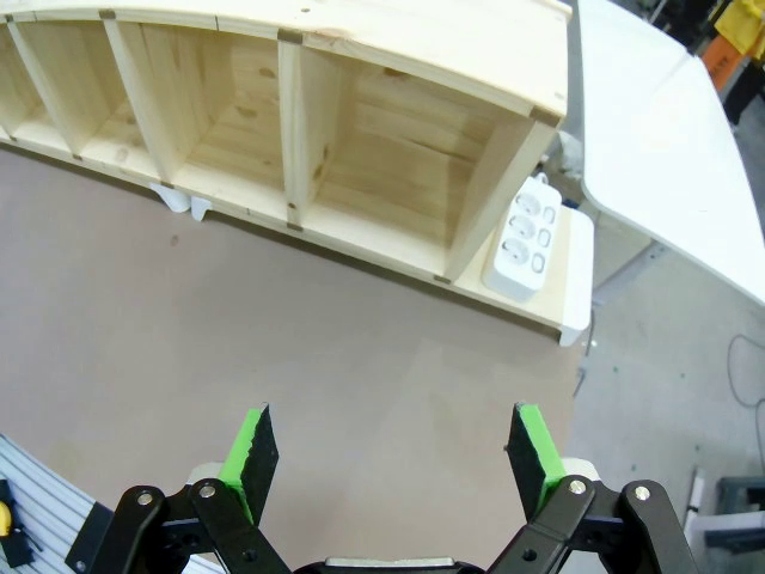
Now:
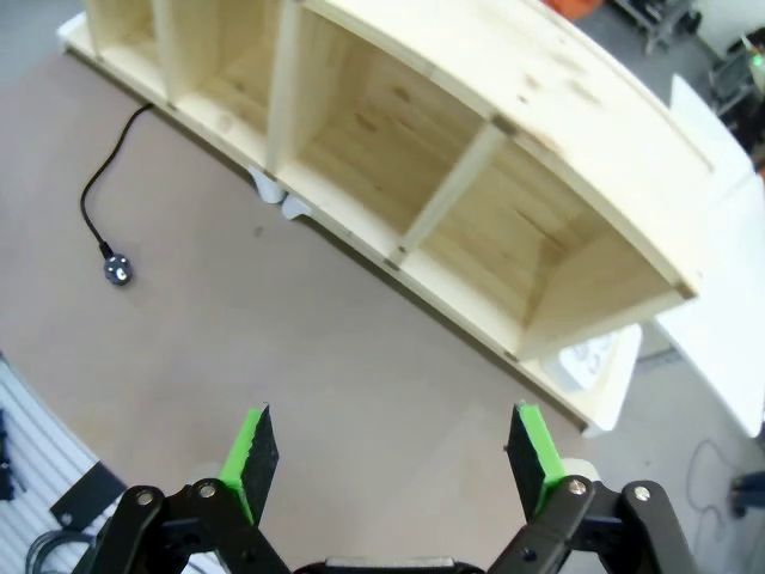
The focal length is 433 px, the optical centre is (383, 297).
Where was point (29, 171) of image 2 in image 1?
out of view
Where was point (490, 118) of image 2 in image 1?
[277, 37]
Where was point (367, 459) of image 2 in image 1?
[326, 424]
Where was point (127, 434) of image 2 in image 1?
[97, 456]
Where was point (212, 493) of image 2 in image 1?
on the gripper
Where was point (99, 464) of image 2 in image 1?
[97, 504]
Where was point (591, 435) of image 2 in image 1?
[569, 342]
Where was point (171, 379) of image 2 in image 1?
[124, 394]
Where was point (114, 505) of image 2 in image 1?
hidden
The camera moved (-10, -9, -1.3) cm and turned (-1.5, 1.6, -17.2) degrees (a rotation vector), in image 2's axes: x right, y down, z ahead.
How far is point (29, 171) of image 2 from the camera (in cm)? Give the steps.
In image 1: out of view, so can't triangulate
Depth ≈ 47.3 cm
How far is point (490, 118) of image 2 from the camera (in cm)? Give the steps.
In image 1: (277, 37)
Lens distortion: too large to triangulate
Depth ≈ 28.1 cm
